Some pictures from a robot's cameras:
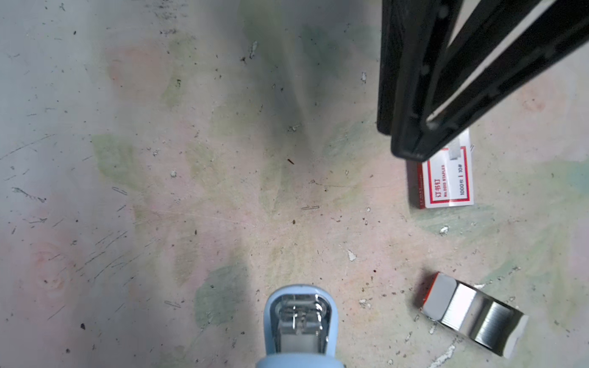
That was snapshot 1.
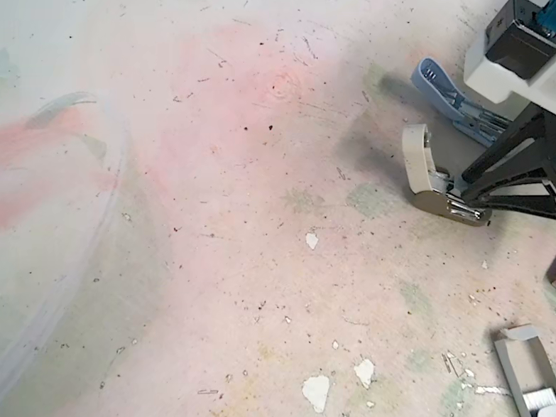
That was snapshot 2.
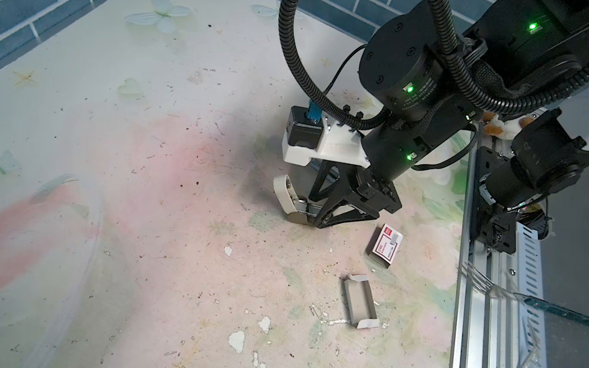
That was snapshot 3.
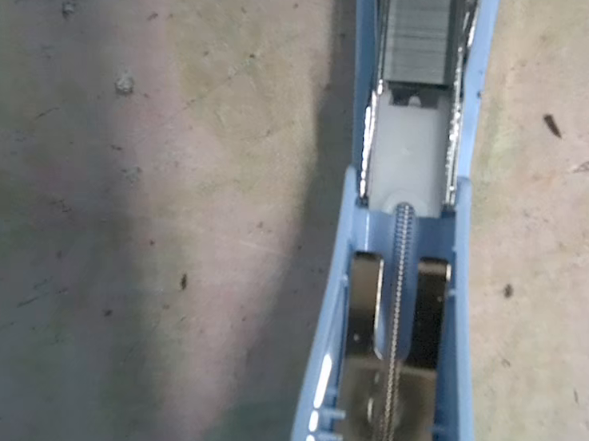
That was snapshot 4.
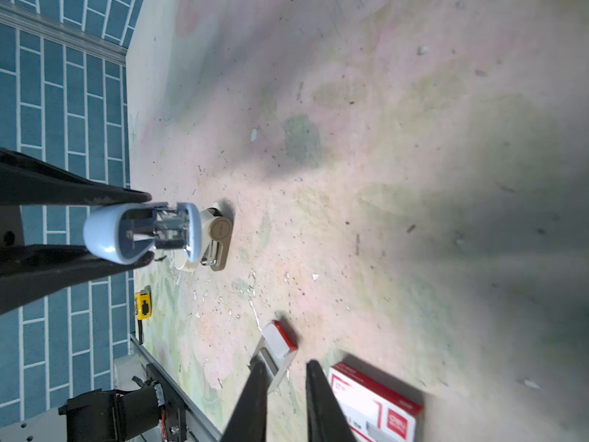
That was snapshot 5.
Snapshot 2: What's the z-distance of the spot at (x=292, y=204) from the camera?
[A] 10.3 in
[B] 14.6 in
B
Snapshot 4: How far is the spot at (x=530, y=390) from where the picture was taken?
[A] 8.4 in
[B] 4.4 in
B
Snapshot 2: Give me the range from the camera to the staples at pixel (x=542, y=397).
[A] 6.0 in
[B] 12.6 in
B
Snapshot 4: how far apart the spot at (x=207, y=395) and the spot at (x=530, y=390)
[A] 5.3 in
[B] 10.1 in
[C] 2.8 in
C
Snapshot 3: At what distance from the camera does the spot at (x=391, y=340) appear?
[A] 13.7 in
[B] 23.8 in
A
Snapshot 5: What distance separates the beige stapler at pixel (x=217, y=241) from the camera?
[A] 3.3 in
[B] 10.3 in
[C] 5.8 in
B
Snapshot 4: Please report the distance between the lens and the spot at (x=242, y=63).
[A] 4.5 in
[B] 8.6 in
A
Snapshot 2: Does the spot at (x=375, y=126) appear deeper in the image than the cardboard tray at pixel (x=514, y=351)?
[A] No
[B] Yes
B
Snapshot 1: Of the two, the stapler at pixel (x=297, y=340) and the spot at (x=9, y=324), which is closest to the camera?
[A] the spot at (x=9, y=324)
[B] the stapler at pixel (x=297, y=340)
B
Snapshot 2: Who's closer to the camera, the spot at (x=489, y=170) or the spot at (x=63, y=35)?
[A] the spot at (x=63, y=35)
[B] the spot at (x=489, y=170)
B
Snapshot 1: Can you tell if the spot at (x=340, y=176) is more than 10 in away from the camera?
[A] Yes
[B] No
B
